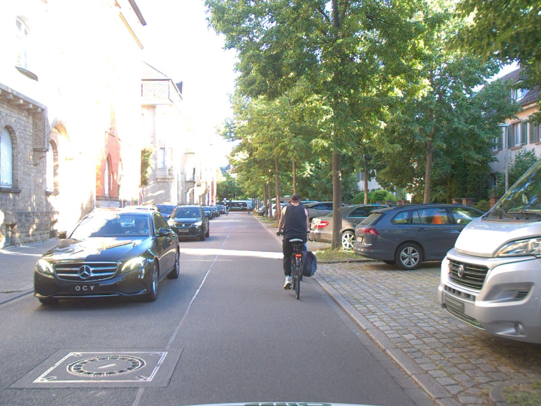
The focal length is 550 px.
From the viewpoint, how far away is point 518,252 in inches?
202

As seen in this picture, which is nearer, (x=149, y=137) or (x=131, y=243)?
(x=131, y=243)

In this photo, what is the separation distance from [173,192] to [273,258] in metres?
46.0

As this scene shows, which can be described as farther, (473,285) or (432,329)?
(432,329)

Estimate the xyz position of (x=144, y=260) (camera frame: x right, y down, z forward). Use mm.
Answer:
(-2031, 885, 8736)

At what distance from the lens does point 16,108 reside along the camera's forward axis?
1888 cm

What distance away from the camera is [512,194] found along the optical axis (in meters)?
6.53

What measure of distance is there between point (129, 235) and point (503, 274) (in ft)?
21.9

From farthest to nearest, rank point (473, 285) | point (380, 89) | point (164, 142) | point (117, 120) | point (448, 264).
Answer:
point (164, 142)
point (117, 120)
point (380, 89)
point (448, 264)
point (473, 285)

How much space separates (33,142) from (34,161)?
680 mm

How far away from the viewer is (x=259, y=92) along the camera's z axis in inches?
631

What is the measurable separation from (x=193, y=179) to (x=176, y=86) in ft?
45.9

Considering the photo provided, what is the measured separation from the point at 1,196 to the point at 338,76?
37.5 ft

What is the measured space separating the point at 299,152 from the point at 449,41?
20540 millimetres

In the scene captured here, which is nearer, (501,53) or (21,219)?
(501,53)

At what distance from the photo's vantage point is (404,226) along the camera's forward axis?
12.8m

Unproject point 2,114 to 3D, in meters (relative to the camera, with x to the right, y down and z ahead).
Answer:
(-8.83, -2.77, 17.78)

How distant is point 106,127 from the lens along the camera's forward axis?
30680 mm

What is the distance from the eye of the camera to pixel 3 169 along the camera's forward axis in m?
18.3

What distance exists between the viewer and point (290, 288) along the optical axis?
30.7ft

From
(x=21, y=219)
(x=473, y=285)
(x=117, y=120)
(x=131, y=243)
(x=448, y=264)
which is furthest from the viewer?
(x=117, y=120)

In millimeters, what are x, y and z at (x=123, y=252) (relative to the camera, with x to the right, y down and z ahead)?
(-2306, 749, 8536)

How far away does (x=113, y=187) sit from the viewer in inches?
1259
